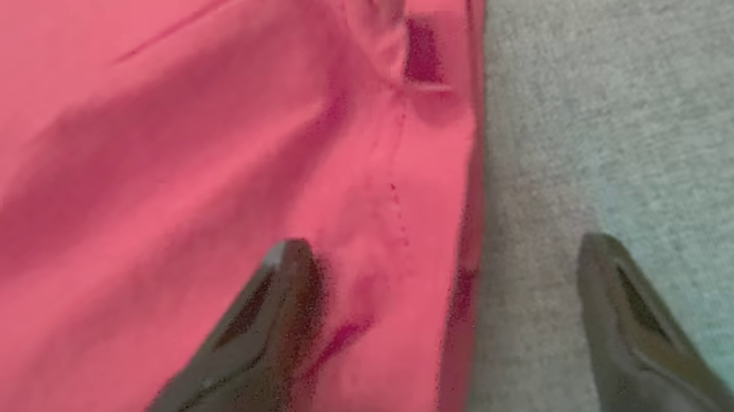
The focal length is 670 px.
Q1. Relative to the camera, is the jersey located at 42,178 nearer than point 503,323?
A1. No

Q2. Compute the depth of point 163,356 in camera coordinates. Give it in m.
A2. 0.112 meters

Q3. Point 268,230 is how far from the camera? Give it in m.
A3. 0.117 meters

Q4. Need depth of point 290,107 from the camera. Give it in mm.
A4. 122 millimeters

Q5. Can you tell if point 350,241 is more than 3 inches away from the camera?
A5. Yes

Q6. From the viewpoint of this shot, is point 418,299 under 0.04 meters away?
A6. No

